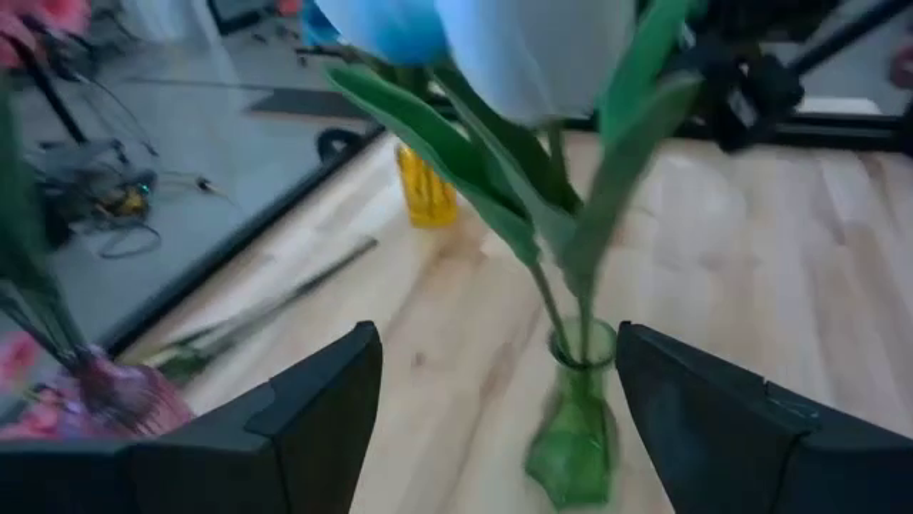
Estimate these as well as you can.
Does the direction the gripper faces take it within 30 millimetres of the yellow vase?
A: No
B: Yes
A
What distance lies between the broad leaf @ (401, 112) and the tips of the gripper?
A: 55 millimetres
B: 135 millimetres
C: 86 millimetres
D: 211 millimetres
C
I need the approach-axis distance from the fingertips to the yellow vase.
A: 246 millimetres
B: 435 millimetres
B
